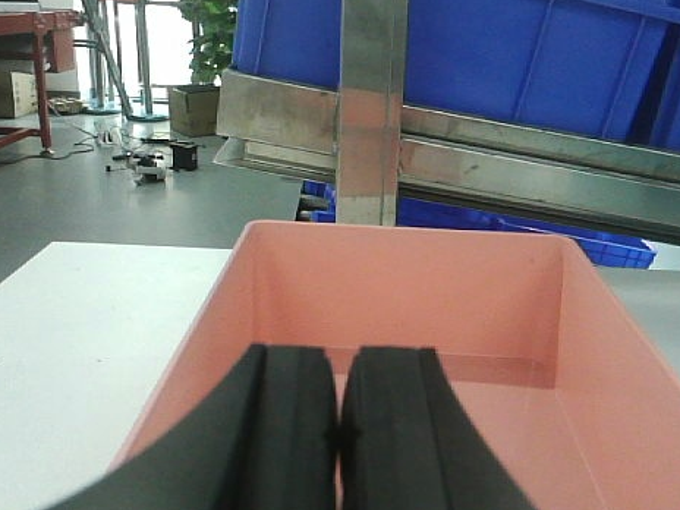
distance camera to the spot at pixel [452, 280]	512 mm
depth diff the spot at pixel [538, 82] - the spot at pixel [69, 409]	308 mm
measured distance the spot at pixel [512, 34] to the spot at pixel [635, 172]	196 mm
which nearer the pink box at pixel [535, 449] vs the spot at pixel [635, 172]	The pink box at pixel [535, 449]
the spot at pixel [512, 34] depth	744 mm
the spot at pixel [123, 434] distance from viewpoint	438 mm
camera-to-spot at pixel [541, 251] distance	504 mm
